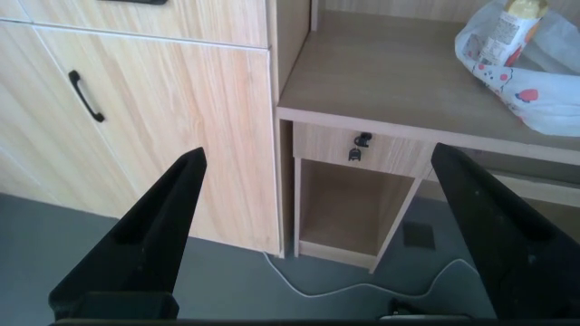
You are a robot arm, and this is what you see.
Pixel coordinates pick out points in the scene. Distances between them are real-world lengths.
Calculate the distance from the spot at (x=79, y=198) to the spot at (x=99, y=276).
=> 45.5 inches
Between the spot at (x=85, y=16) and the spot at (x=503, y=171), how far is it?
=> 32.3 inches
how much farther is the spot at (x=79, y=198) compared to the spot at (x=503, y=171)
=> 16.5 inches
Compare the depth of the spot at (x=99, y=276) and the spot at (x=85, y=16); which is closer to the camera?
=> the spot at (x=99, y=276)
